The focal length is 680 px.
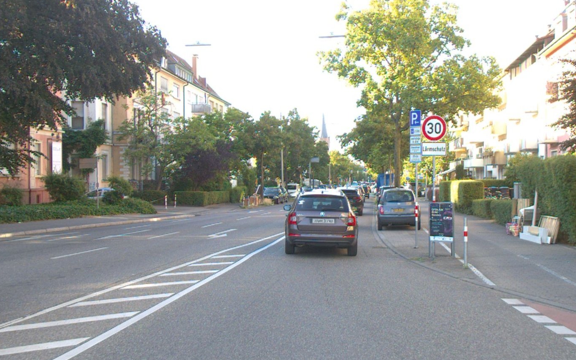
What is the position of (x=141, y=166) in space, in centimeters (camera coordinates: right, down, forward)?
(-1221, -108, 5777)

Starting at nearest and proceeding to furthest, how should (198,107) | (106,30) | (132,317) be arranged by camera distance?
(132,317), (106,30), (198,107)

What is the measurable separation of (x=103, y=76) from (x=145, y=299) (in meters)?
20.1

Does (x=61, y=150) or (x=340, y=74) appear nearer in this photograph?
(x=340, y=74)

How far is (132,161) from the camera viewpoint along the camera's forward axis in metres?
56.1

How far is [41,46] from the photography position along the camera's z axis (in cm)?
3042

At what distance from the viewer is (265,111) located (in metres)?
60.0

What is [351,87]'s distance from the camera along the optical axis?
109 feet

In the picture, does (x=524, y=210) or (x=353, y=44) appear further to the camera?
(x=353, y=44)

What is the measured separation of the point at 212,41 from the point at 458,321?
86.0ft

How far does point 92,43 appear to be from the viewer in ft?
82.7

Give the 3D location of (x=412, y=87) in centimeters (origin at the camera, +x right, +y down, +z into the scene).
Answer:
(510, -360, 2776)

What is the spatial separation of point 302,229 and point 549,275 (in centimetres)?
540

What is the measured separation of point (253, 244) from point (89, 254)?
14.7 ft

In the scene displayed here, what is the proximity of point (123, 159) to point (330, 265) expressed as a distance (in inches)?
1686

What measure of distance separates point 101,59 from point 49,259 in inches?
577

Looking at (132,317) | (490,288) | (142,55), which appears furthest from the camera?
(142,55)

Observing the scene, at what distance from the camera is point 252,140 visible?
58724 millimetres

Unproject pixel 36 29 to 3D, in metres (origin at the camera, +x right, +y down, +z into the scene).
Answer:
(-9.50, -5.43, 26.34)

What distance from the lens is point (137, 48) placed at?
3120cm

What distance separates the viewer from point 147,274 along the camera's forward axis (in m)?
12.3

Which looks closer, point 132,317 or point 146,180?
point 132,317

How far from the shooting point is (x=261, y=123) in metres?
59.2
